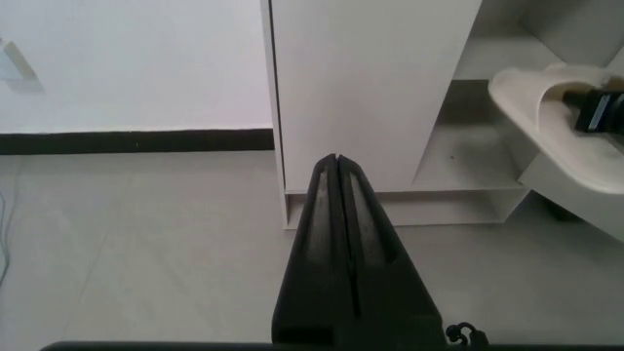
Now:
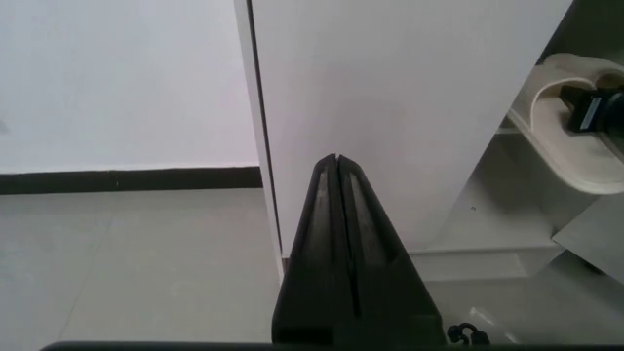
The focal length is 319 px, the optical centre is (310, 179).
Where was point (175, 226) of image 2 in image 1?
[189, 181]
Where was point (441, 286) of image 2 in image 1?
[422, 229]
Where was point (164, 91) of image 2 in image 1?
[185, 56]
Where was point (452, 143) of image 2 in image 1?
[420, 76]
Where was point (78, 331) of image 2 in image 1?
[109, 263]
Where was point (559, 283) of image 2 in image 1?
[524, 227]
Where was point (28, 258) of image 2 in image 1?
[61, 207]
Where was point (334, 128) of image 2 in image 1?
[331, 60]
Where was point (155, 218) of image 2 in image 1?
[172, 175]
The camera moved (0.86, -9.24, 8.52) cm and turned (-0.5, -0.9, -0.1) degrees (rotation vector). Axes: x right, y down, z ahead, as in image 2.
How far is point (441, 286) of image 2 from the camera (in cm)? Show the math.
Same point in image 1: (422, 229)
Lens distortion: small
Corrected for the turn = (422, 229) rotated by (0.5, 0.9, 0.1) degrees = (427, 227)
Parallax in y = 227 - 286 = -59 px
Pixels from centre = 227 - 179 = 48 px
Depth = (focal length * move down - pixels from centre * move ahead) / parallax = (319 * (-9.24) - 48 * 8.52) / (-59) = (-2947.56 - 408.96) / (-59) = -3356.52 / (-59) = 56.9 cm
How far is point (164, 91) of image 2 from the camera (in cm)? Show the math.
Same point in image 1: (185, 56)
Lens distortion: small
Corrected for the turn = (185, 56) rotated by (0.5, 0.9, 0.1) degrees = (191, 53)
Parallax in y = 53 - 91 = -38 px
Pixels from centre = 53 - 179 = -126 px
Depth = (focal length * move down - pixels from centre * move ahead) / parallax = (319 * (-9.24) - (-126) * 8.52) / (-38) = (-2947.56 - (-1073.52)) / (-38) = -1874.04 / (-38) = 49.3 cm
